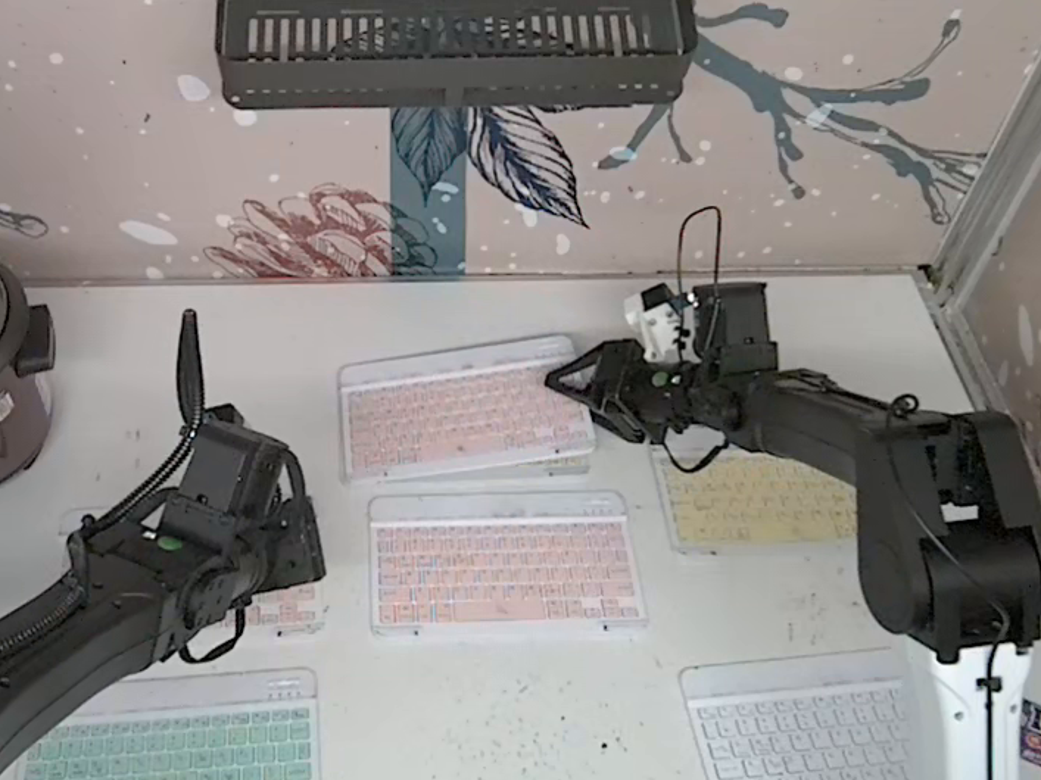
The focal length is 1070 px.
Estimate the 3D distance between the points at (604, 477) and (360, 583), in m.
0.269
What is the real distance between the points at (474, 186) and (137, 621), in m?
0.728
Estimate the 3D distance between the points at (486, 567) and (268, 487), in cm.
33.2
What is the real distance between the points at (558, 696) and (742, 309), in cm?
36.5
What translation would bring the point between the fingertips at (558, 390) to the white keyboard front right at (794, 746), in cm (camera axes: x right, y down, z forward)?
16.3, 29.1, -19.1
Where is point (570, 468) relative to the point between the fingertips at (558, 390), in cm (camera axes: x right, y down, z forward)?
1.0, 7.7, -1.1
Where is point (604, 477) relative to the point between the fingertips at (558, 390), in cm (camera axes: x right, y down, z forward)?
4.4, 8.6, -0.9
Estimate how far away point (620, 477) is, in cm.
106.3
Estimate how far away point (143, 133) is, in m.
1.133
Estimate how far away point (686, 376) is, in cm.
95.7
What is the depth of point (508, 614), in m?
0.966
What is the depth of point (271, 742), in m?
0.890
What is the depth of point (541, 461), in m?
1.059
